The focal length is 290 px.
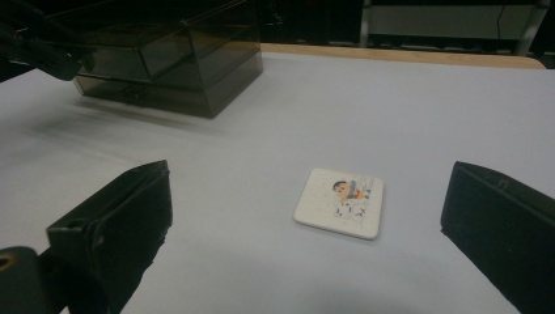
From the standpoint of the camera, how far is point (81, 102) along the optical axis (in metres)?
0.392

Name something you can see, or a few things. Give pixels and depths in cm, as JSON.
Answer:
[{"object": "card", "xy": [340, 202], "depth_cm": 21.0}]

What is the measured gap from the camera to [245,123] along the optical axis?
12.37 inches

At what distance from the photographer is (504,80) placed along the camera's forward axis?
13.23 inches

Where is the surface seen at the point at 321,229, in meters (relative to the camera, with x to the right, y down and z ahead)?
(0.031, 0.051, 0.199)

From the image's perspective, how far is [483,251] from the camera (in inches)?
2.98

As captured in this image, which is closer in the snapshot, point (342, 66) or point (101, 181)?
point (101, 181)

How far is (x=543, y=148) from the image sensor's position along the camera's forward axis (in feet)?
0.792

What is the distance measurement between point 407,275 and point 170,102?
0.297 m

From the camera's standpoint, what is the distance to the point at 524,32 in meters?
1.404

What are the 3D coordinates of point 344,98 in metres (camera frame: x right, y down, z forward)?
(0.080, -0.069, 0.336)

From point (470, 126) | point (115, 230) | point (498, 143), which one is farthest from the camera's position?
point (470, 126)

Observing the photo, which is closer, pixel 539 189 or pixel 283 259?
pixel 283 259

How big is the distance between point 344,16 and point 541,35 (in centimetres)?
110.5

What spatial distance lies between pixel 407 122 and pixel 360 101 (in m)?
0.061

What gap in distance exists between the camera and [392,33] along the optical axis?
1.641 m

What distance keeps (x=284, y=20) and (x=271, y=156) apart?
190.8 centimetres

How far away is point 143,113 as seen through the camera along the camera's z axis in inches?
13.87
